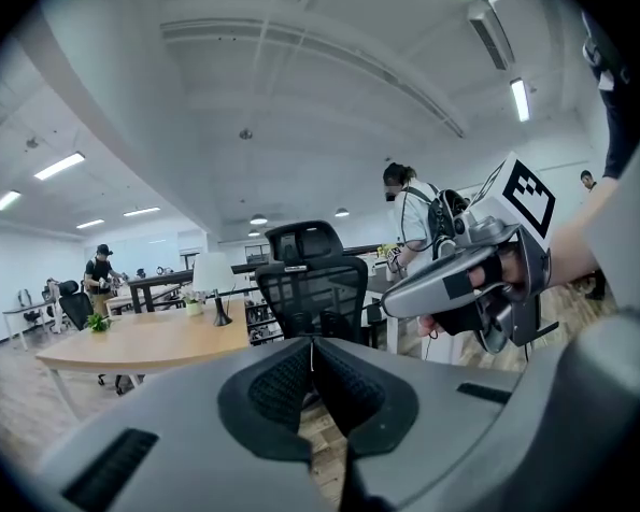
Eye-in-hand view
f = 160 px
Question: How far apart, point to point, are point (x=320, y=190) and point (x=230, y=193), in m?
Answer: My estimate is 3.25 m.

Question: Is point (x=204, y=246) farther from the camera than point (x=368, y=241)? Return a boolean.
Answer: false

Question: From the viewpoint of this shot, is point (x=320, y=190) under 2.8 m away? Return a boolean.
Answer: false

